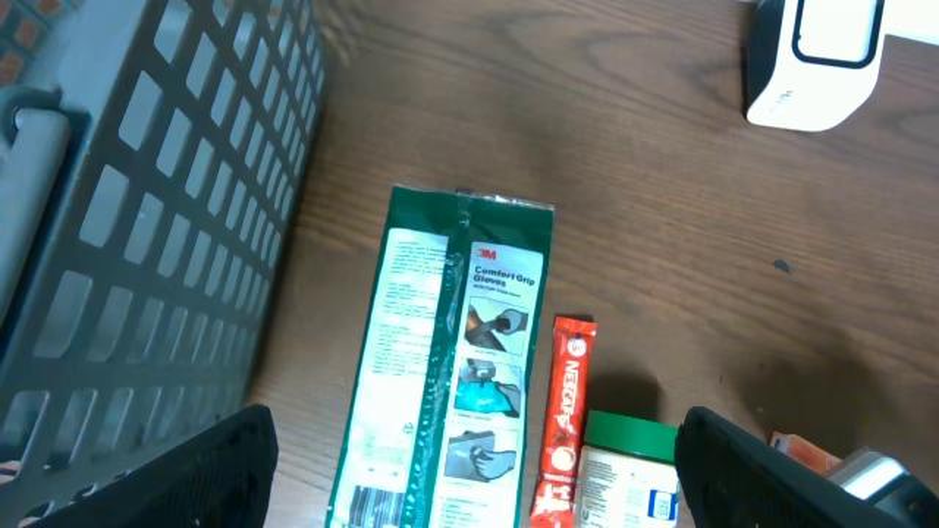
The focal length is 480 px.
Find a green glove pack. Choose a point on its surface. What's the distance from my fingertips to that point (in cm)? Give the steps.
Where the fingertips would meet: at (467, 432), depth ≈ 9.5 cm
Green glove pack: at (457, 352), depth ≈ 36.3 cm
Forward = object depth - fingertip depth = 36.3 - 9.5 = 26.8 cm
Right of the fingertips ≈ -1.1 cm
Down from the fingertips ≈ 3.4 cm
Total distance = √(forward² + right² + down²) = √(26.8² + (-1.1)² + 3.4²) = 27.0 cm
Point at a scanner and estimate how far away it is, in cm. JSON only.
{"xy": [815, 59], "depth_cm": 39.3}
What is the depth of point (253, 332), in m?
0.325
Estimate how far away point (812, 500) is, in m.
0.059
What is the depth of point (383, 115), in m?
0.427
